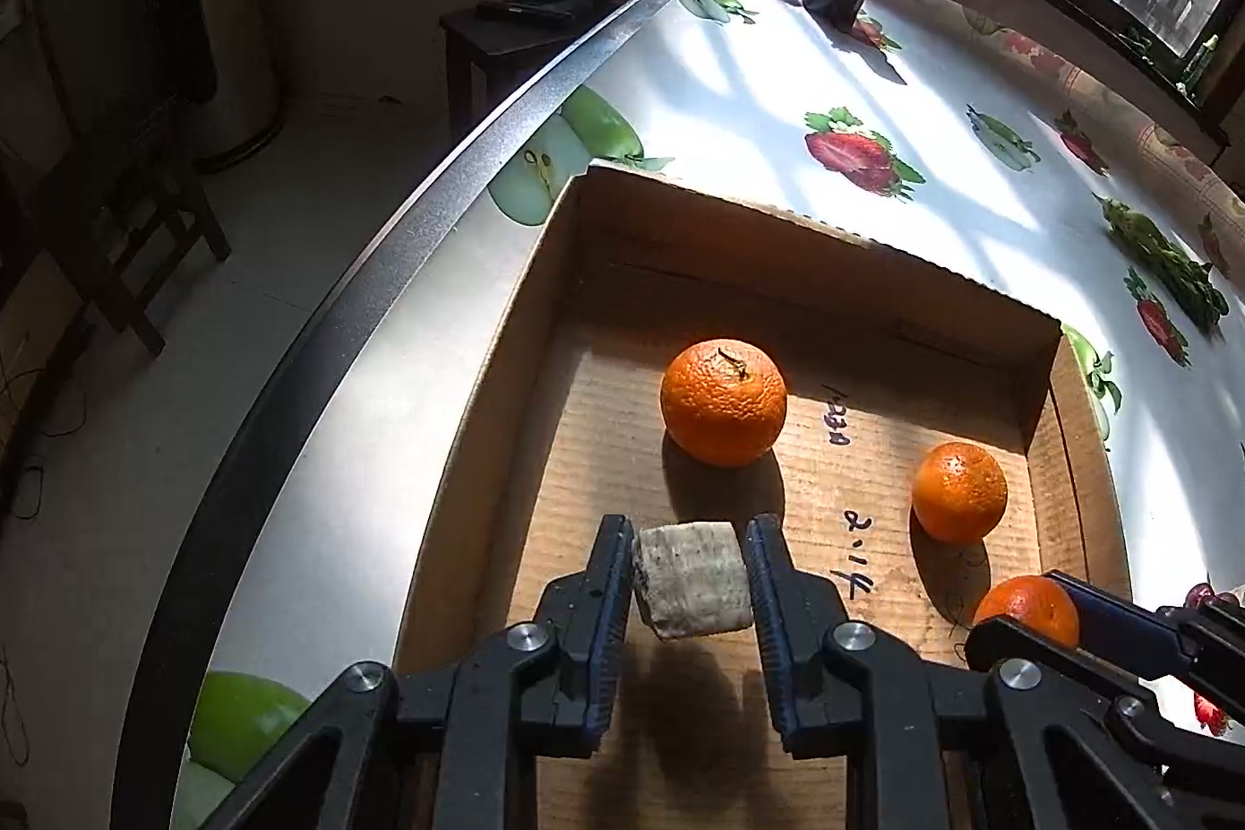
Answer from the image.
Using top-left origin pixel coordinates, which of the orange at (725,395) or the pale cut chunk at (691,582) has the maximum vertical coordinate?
The pale cut chunk.
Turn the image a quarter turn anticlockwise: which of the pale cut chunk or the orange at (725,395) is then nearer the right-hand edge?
The pale cut chunk.
